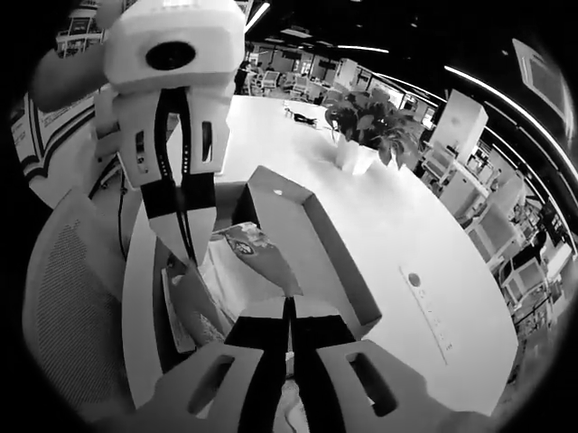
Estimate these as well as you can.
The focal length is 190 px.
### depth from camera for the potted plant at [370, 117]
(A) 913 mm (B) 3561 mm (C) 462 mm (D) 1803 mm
C

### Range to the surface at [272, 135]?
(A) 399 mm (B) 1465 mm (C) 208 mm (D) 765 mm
D

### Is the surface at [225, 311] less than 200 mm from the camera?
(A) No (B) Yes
B

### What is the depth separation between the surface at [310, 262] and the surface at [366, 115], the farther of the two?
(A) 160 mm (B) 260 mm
A

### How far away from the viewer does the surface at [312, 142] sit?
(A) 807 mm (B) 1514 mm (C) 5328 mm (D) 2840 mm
A

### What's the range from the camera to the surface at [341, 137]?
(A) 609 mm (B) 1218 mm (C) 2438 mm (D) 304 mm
A

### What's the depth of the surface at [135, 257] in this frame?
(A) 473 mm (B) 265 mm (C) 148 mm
B

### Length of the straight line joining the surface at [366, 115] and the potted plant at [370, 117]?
16 mm.

